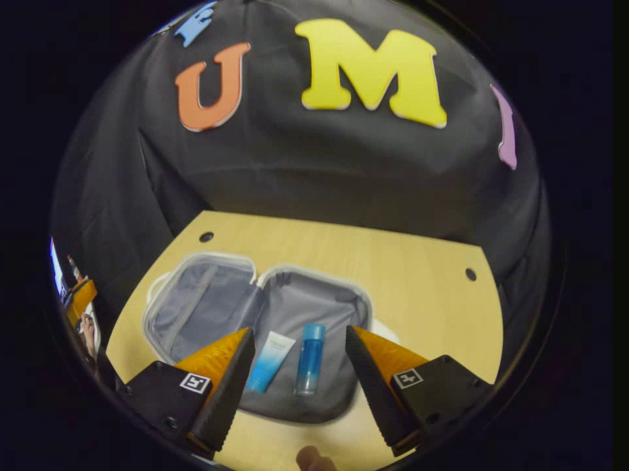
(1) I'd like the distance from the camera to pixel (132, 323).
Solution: Approximately 33 cm
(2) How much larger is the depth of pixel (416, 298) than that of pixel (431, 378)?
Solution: Approximately 34 cm
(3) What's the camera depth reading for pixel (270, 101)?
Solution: Approximately 43 cm
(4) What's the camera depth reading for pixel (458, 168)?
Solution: Approximately 46 cm
